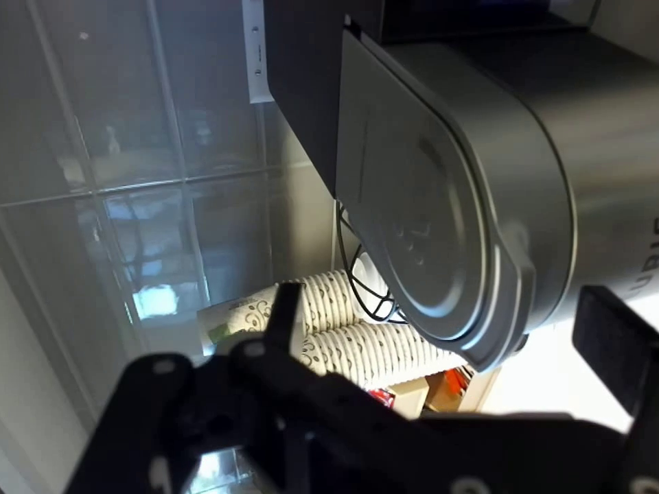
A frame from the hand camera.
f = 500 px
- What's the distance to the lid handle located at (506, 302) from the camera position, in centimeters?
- 17.9 centimeters.
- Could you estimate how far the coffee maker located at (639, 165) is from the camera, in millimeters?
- 195 millimeters.
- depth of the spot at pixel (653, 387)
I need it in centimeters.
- 9.3 centimeters.
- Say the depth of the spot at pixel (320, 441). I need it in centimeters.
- 8.8 centimeters.
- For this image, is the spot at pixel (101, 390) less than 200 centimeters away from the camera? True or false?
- True.
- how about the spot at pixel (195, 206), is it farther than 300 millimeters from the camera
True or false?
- True.
